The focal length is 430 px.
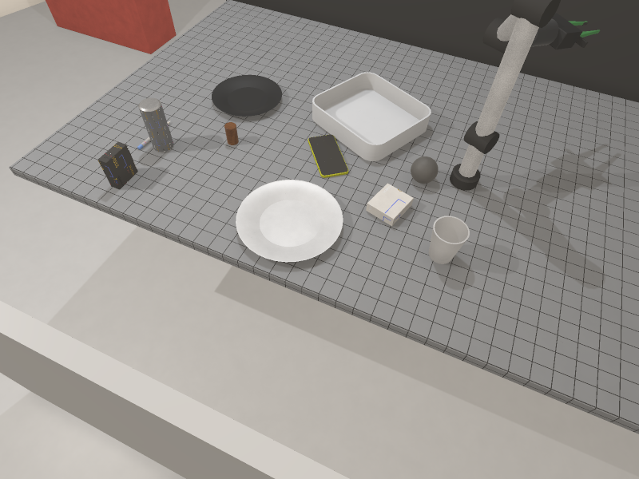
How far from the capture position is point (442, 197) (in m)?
1.048

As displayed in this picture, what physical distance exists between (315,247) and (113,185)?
522 mm

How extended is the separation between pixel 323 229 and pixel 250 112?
0.461 metres

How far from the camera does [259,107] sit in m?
1.237

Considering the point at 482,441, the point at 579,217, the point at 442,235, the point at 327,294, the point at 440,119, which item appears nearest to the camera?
the point at 327,294

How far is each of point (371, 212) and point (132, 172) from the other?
23.40 inches

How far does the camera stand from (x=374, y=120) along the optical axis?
121.9 centimetres

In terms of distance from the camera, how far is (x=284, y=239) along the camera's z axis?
0.952m

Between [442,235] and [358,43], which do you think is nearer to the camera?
[442,235]

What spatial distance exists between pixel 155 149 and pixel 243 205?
320 mm

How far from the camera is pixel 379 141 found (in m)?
1.163

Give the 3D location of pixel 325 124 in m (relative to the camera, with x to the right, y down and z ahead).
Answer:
(0.017, -0.318, 1.174)

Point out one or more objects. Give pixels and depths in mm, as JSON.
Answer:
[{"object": "ball", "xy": [424, 170], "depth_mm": 1025}, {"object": "plate", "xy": [246, 95], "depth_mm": 1271}, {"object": "can", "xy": [156, 124], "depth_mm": 1044}, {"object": "cylinder", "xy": [232, 133], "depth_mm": 1110}]

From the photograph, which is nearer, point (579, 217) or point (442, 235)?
point (442, 235)

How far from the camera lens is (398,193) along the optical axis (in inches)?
39.93

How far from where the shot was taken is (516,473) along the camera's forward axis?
1.324 meters

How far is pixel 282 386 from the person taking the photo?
1.465 m

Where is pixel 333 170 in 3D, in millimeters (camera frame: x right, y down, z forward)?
(36, -176, 1083)
